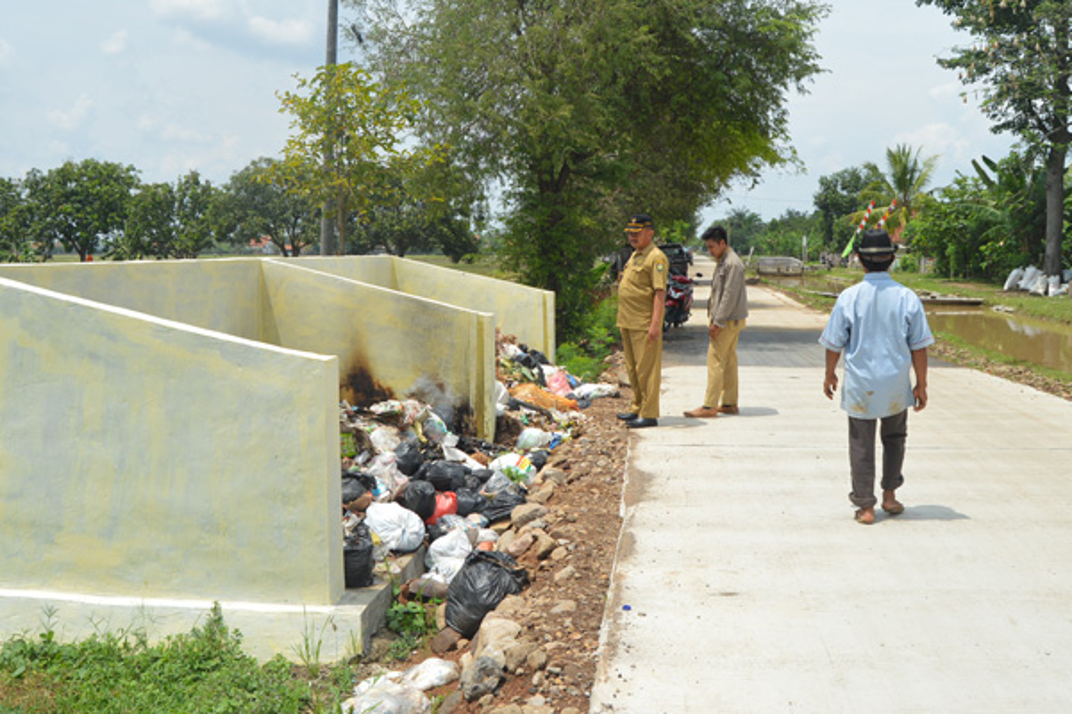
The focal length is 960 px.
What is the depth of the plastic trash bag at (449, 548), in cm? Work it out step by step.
Edge pixels: (428, 548), (473, 548)
Real span ≈ 29.6 cm
Span in the image = 473 − 428 = 45 px
Depth = focal length × real span ÷ span in the image = 960 × 29.6 ÷ 45 = 631.5 cm
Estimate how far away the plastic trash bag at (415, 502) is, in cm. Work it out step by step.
Edge pixels: (403, 489), (434, 511)
Real span ≈ 27.2 cm
Span in the image = √((434 − 403)² + (511 − 489)²) = 38 px
Depth = focal length × real span ÷ span in the image = 960 × 27.2 ÷ 38 = 687.2 cm
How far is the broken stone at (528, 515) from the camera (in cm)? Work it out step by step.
Edge pixels: (511, 524), (544, 507)
Real span ≈ 26.0 cm
Span in the image = √((544 − 511)² + (524 − 507)²) = 37 px
Depth = focal length × real span ÷ span in the image = 960 × 26.0 ÷ 37 = 674.6 cm
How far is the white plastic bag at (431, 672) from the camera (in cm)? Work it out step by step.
Edge pixels: (403, 683), (457, 665)
Real span ≈ 27.6 cm
Span in the image = √((457 − 403)² + (683 − 665)²) = 57 px
Depth = focal length × real span ÷ span in the image = 960 × 27.6 ÷ 57 = 464.8 cm
